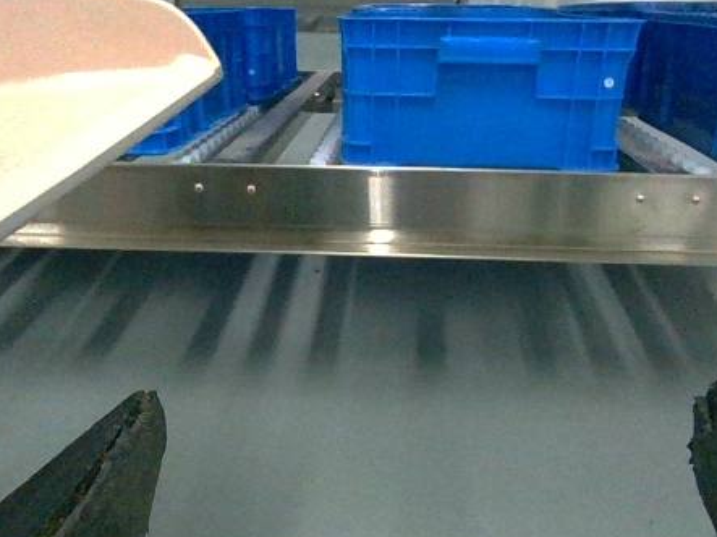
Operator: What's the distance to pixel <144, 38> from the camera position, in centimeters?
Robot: around 31.4 cm
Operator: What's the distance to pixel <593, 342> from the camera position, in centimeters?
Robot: around 104.5 cm
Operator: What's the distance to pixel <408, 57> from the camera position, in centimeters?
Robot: around 70.6 cm
